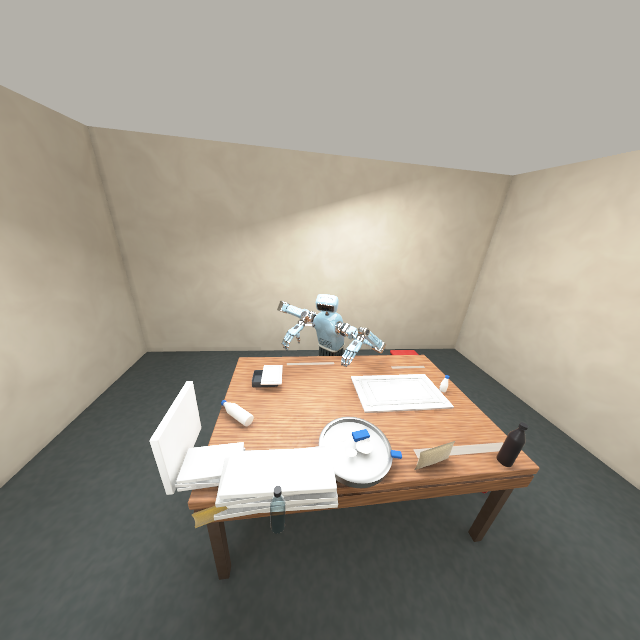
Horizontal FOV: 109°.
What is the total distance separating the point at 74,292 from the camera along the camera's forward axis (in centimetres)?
211.4

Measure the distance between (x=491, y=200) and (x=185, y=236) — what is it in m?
3.921

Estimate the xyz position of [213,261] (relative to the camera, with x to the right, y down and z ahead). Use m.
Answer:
(-1.338, -0.735, 2.866)

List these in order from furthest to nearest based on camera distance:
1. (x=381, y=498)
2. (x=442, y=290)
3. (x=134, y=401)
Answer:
(x=442, y=290) → (x=134, y=401) → (x=381, y=498)

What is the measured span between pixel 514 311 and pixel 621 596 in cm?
243.4

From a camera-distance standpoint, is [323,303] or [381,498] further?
[323,303]

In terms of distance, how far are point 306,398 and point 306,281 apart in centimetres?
191.0

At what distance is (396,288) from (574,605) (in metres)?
2.918

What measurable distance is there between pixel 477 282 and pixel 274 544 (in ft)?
12.745

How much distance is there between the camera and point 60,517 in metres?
1.450

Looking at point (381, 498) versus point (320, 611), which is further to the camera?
point (320, 611)

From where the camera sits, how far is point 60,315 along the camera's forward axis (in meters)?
1.985

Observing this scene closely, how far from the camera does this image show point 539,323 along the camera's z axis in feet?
8.538

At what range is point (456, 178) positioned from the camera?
2852mm

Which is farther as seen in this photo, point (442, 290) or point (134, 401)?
point (442, 290)

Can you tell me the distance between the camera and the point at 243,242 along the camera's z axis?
282.4 cm

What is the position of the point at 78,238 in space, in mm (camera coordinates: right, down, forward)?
(-2275, -768, 2149)

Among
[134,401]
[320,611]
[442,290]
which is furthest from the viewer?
[442,290]

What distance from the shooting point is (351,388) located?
1.654 m

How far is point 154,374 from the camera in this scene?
278.1cm

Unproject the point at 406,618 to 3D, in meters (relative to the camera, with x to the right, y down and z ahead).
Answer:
(0.442, 1.524, 1.165)

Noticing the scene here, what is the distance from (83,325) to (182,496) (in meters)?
1.880

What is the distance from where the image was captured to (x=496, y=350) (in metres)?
3.132
